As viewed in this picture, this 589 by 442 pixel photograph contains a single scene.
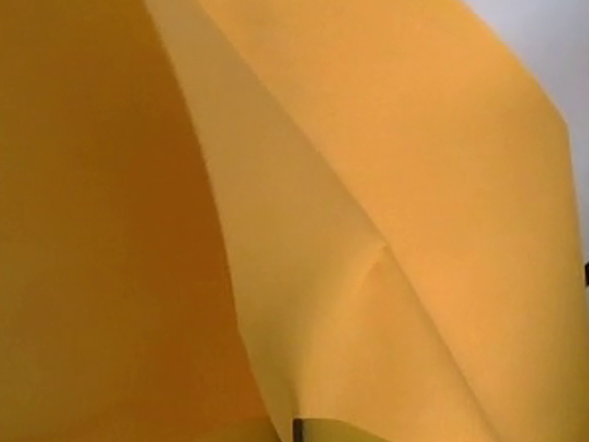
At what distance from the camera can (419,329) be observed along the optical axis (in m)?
0.116

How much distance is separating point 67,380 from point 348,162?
1.89 inches

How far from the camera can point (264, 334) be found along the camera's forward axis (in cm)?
10.4

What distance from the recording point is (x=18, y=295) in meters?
0.092

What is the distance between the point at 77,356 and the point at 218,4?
4.8cm

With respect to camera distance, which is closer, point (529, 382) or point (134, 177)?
point (134, 177)

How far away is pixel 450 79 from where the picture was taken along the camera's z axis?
0.121m

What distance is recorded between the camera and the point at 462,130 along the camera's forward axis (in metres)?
0.123

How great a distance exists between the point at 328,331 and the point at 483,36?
2.10 inches

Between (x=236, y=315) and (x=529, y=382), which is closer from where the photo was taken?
(x=236, y=315)

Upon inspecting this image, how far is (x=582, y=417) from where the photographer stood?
0.141 m

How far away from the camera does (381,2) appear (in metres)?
0.113

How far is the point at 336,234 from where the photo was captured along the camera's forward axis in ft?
0.357

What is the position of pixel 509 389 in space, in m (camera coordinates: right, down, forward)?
(0.036, 0.028, 0.132)

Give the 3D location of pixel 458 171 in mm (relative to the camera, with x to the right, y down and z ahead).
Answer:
(26, -8, 123)

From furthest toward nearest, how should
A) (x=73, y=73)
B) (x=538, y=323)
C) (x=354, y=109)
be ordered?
1. (x=538, y=323)
2. (x=354, y=109)
3. (x=73, y=73)

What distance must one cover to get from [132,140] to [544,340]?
8.0cm

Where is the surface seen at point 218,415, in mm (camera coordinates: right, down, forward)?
(-10, 26, 105)

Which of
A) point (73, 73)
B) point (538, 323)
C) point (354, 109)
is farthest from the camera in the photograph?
point (538, 323)

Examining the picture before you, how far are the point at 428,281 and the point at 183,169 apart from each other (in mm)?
44

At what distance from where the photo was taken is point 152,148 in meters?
0.097

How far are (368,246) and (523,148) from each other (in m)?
0.036

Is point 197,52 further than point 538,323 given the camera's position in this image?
No
